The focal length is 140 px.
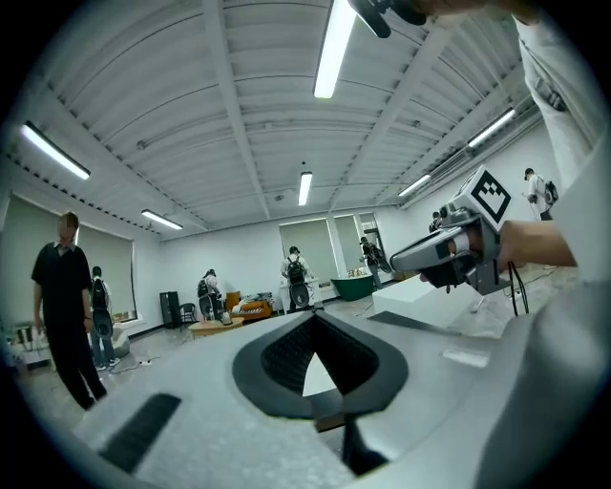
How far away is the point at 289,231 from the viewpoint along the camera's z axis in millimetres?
4475

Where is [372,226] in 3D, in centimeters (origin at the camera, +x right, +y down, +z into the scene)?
(220.2, -50.8, 487.6)

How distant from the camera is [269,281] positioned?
13.132 ft

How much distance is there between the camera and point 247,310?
3082 mm

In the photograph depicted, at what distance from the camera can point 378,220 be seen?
189.88 inches

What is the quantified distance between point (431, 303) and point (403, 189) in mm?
3625

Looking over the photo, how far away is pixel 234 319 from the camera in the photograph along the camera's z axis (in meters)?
2.142

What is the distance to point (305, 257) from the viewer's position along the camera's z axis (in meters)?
4.382

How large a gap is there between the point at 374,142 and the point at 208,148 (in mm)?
2460

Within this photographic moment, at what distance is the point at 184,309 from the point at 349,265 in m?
5.194

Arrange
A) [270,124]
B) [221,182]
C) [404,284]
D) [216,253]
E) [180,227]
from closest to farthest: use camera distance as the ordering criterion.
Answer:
[270,124] < [404,284] < [221,182] < [180,227] < [216,253]

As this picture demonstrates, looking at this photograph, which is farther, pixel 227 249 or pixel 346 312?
pixel 227 249

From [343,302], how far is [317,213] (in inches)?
111.65

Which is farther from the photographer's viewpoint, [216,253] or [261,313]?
[216,253]

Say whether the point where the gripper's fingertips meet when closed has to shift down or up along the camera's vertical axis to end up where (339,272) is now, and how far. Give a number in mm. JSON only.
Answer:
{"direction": "down", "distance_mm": 933}

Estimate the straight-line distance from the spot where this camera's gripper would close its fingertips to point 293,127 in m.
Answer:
2.212

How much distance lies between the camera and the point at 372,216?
4974 mm

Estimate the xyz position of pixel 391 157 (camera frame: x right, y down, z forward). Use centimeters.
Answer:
(171.1, -177.8, 255.7)

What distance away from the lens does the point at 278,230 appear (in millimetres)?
4399

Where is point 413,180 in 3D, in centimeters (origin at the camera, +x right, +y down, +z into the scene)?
(307.0, -182.5, 357.4)

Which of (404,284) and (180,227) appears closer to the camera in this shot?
(404,284)

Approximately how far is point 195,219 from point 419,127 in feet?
17.268

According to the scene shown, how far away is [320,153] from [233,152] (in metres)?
1.396

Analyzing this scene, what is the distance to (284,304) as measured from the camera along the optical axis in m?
3.426

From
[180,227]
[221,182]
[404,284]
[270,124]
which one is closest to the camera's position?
[270,124]

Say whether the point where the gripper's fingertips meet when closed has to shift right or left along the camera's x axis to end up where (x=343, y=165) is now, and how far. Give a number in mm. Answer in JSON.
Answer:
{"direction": "right", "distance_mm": 647}

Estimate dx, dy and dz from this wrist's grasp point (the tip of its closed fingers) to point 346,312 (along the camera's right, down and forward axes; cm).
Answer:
(74.8, 148.9, 274.9)
